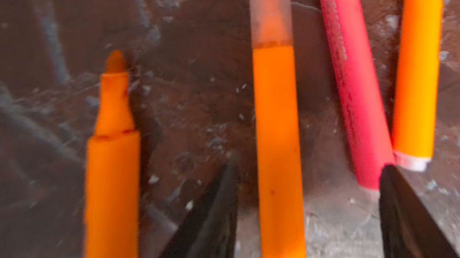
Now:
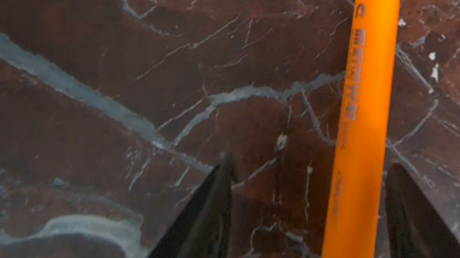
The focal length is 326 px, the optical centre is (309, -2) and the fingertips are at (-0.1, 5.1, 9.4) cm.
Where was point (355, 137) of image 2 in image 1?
out of view
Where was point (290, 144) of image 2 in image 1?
out of view
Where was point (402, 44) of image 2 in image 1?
[155, 201]
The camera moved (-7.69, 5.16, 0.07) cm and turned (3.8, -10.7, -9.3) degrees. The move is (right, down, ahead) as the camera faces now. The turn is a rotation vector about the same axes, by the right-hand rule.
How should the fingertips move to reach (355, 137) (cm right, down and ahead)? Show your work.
In image 1: out of view, so can't triangulate
Depth ≈ 10.1 cm
Right of the camera ≈ 1.4 cm
Down from the camera ≈ 4.0 cm
From the fingertips = (right, down, depth) - fingertips = (1.4, 4.0, 10.1) - (-0.1, 5.1, 9.4) = (1.5, -1.1, 0.7) cm
Between the fingers? maybe
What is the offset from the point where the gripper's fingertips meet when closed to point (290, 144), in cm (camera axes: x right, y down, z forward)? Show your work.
In image 1: out of view, so can't triangulate
Depth ≈ 11.3 cm
Right of the camera ≈ -0.6 cm
Down from the camera ≈ 4.7 cm
From the fingertips = (right, down, depth) - fingertips = (-0.6, 4.7, 11.3) - (-0.1, 5.1, 9.4) = (-0.5, -0.4, 1.9) cm
Between the fingers? no
